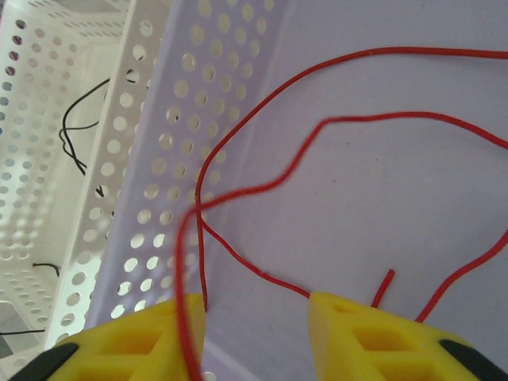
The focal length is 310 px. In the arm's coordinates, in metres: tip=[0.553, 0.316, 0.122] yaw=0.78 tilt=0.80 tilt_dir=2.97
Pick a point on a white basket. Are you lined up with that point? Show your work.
White basket: at (64, 45)
Spot straight below the gripper: (344, 278)
Error right in the image: about -0.268 m
Error up in the image: about 0.224 m
Image right, in the arm's axes = (cos(yaw), sin(yaw)) = (cos(0.78), sin(0.78)) = (0.711, 0.703)
Image up, in the arm's axes = (-sin(yaw), cos(yaw)) = (-0.703, 0.711)
Move = error right * image right + error up * image up = -0.268 * (0.711, 0.703) + 0.224 * (-0.703, 0.711) = (-0.348, -0.029) m
Target = tip + move = (0.553, 0.316) + (-0.348, -0.029) = (0.205, 0.287) m
Length of the move = sqrt((-0.348)^2 + (-0.029)^2) = 0.349 m
Lined up (within 0.02 m)? 0.349 >= 0.02, so no
